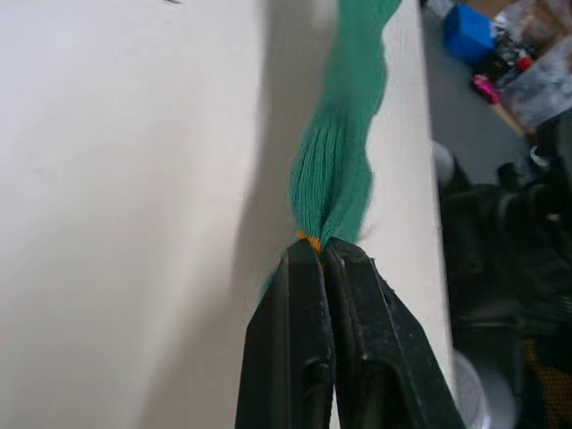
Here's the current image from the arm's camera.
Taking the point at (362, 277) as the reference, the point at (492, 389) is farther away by 20.4 centimeters.
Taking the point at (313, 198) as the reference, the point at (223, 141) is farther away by 5.6 centimeters.
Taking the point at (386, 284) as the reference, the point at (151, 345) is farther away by 4.3 centimeters.
